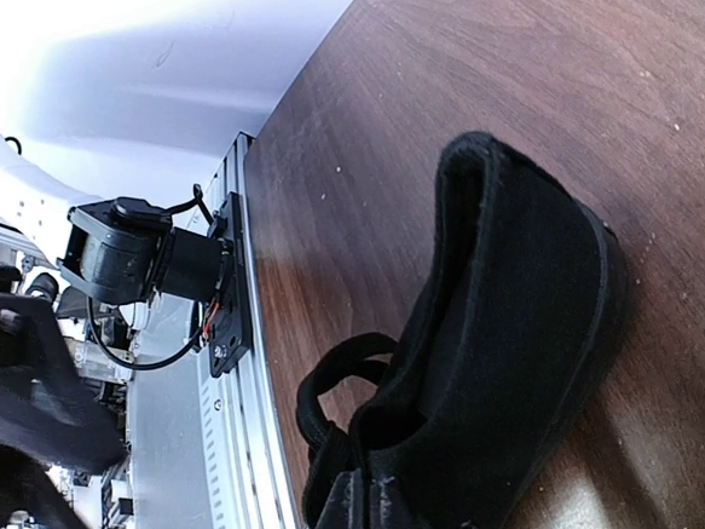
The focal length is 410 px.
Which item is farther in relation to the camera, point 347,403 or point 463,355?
point 347,403

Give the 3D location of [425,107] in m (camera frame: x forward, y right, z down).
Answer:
(0.225, 0.042, -0.092)

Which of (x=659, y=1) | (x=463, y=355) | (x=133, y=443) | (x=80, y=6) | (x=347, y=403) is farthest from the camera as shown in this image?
(x=133, y=443)

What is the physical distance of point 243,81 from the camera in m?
0.454

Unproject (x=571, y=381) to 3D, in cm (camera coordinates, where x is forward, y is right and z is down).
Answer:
(9.4, 5.7, 3.1)

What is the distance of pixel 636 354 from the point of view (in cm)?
10.7

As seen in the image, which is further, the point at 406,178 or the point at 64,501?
the point at 406,178

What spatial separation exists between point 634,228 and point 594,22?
10.4 centimetres

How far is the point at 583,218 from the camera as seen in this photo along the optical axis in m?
0.098

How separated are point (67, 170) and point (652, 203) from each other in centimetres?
67.5

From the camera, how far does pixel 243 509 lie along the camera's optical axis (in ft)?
0.853

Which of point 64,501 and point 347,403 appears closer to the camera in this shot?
point 64,501

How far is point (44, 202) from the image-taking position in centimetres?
28.5

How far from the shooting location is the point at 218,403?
1.114 feet

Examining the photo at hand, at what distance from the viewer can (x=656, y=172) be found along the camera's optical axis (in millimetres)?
114

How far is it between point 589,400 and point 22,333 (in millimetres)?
189

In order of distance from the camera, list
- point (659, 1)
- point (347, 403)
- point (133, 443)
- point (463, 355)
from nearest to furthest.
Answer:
point (463, 355), point (659, 1), point (347, 403), point (133, 443)

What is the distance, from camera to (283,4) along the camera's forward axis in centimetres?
38.2

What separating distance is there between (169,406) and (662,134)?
0.535 metres

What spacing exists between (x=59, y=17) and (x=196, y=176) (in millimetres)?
302

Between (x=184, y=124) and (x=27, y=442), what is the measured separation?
1.640 feet

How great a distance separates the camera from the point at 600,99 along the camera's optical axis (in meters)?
0.137

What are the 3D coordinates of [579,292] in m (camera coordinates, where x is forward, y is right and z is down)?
(0.094, 0.058, 0.007)
